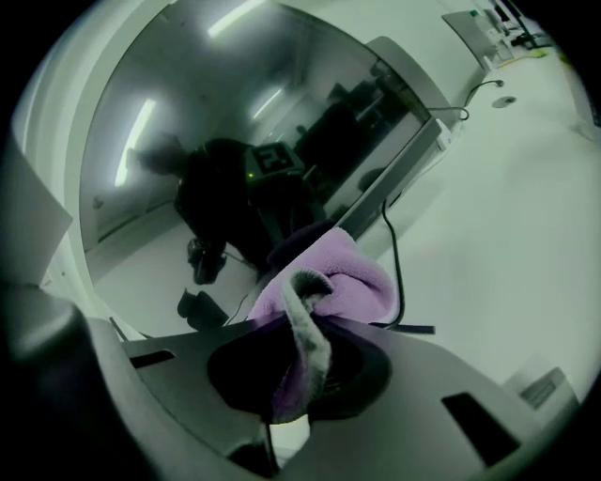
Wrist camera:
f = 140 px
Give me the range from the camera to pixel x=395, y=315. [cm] 14.6
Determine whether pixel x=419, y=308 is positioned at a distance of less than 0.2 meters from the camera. yes
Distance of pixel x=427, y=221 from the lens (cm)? 18.2
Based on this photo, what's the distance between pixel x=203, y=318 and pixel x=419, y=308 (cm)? 153.6
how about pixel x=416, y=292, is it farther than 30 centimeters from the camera no
